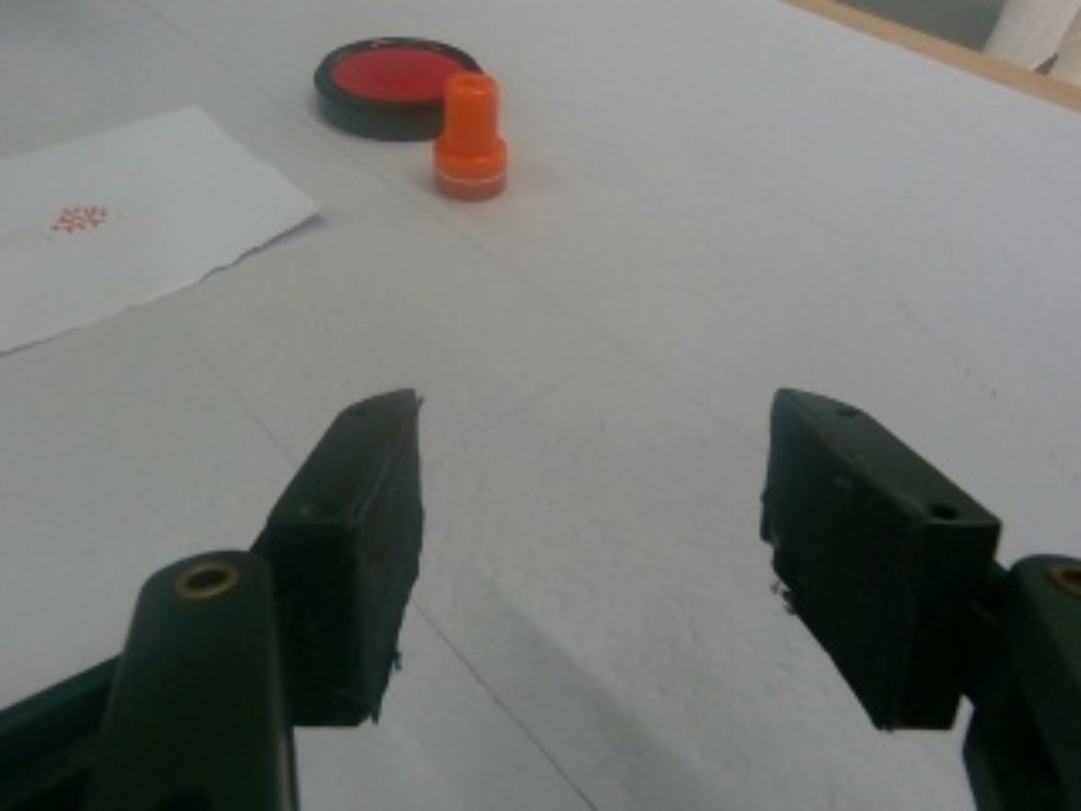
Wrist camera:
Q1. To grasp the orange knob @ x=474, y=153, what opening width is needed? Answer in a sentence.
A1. That'd be about 1.9cm.

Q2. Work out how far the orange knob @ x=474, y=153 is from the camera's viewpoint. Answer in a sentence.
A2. It's 24.9cm away.

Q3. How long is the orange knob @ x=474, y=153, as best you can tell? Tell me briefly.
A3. 4.0cm end to end.

